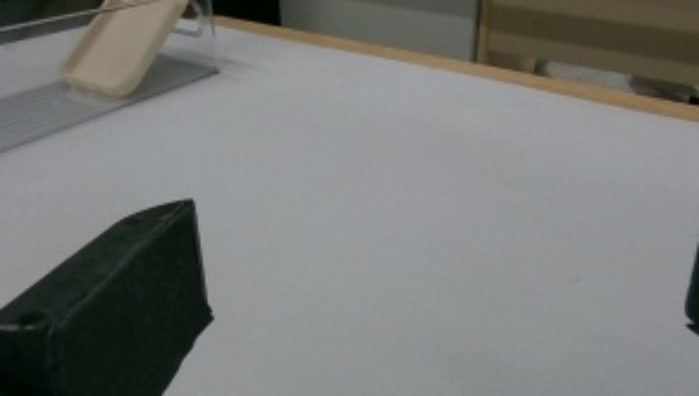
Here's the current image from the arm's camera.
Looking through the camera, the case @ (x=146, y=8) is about 404mm away.
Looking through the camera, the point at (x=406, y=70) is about 463mm away.
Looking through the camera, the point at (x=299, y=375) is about 193mm away.
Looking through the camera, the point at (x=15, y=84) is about 408mm away.
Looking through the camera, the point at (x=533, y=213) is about 270mm away.
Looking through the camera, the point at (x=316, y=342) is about 205mm away.
